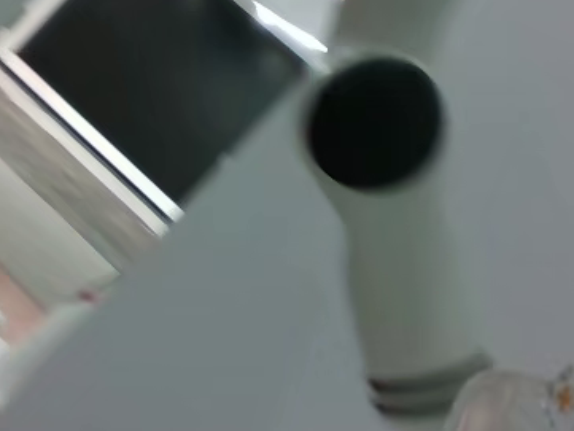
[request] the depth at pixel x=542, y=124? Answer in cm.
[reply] 69.0 cm
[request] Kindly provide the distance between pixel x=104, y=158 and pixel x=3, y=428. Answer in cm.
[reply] 229.7 cm
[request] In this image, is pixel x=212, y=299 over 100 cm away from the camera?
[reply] nope
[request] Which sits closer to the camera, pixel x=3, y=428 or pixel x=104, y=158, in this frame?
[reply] pixel x=3, y=428
